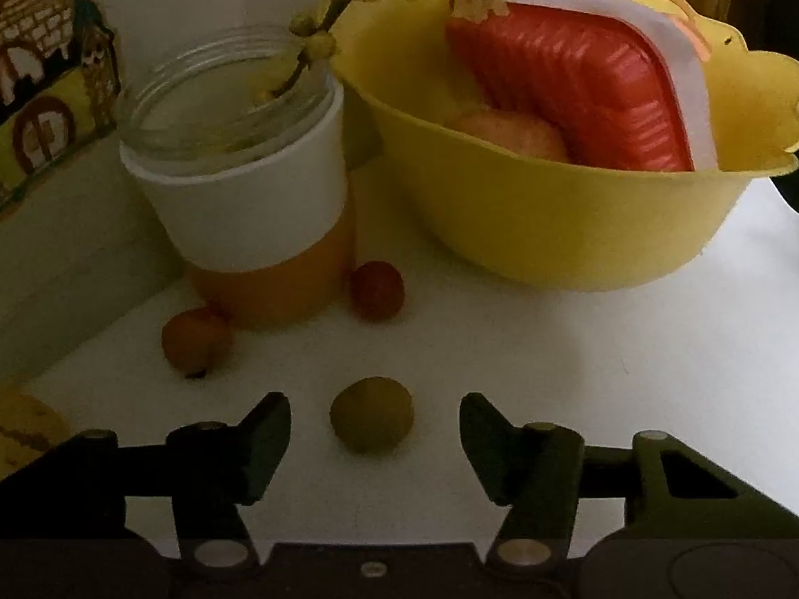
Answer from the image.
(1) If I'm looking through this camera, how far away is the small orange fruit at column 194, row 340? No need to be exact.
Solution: Close to 20 cm.
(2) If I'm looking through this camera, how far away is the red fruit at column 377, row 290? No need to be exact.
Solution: Close to 21 cm.
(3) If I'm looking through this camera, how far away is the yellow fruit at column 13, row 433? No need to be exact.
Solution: Close to 16 cm.
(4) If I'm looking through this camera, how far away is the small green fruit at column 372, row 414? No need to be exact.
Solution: Close to 17 cm.
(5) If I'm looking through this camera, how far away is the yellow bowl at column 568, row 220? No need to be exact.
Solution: Close to 16 cm.
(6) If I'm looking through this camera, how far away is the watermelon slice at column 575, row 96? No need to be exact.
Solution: Close to 16 cm.
